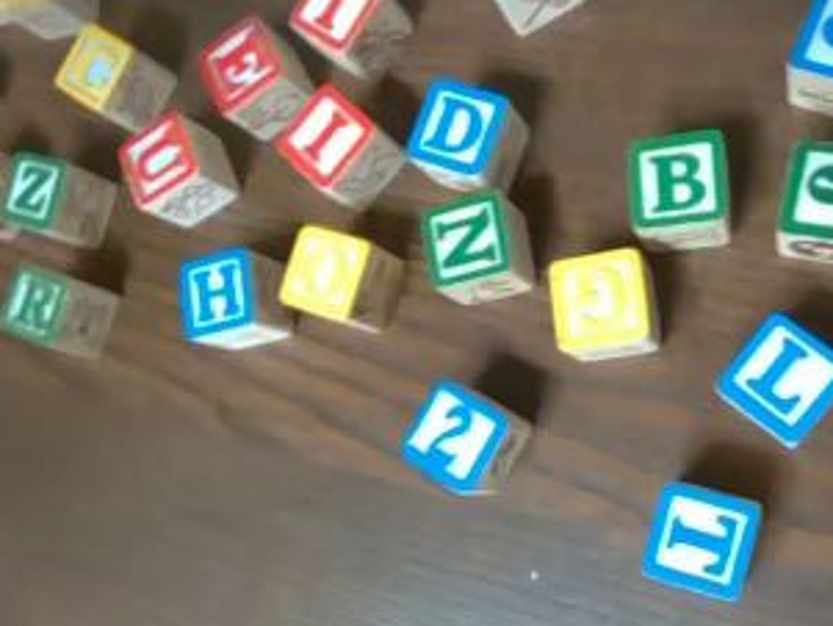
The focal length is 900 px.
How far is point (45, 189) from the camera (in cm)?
36.9
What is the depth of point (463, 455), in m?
0.301
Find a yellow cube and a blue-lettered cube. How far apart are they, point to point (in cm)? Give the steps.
Yellow cube: pixel (604, 294), depth ≈ 29.1 cm
Blue-lettered cube: pixel (790, 375), depth ≈ 27.1 cm
Difference in the image plane ≈ 6.0 cm
Depth difference = 29.1 − 27.1 = 2.0 cm
Distance = √(difference in the image plane² + depth difference²) = √(6.0² + 2.0²) = 6.3 cm
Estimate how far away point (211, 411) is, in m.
0.369
